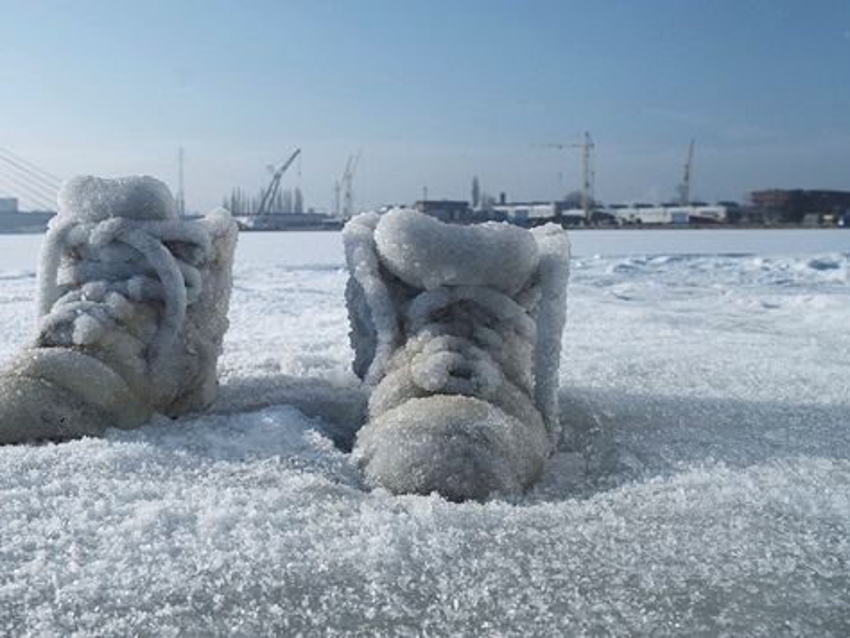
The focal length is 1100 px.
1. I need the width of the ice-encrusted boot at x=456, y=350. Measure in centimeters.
14.2 cm
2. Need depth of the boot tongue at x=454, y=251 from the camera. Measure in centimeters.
78.2 cm
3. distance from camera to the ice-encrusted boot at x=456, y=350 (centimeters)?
73.6 cm
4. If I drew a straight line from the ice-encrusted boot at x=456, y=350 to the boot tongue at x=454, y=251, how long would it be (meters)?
0.083 m
